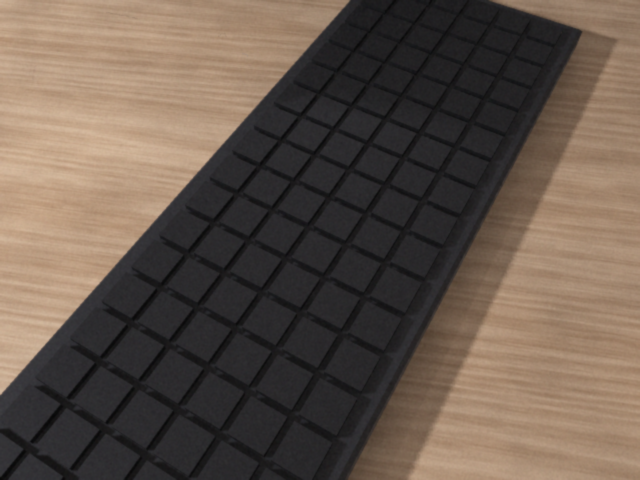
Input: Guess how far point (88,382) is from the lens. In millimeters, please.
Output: 236
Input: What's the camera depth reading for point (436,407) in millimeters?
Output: 247
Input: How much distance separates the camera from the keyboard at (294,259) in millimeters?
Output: 267
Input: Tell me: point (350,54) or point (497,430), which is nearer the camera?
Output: point (497,430)
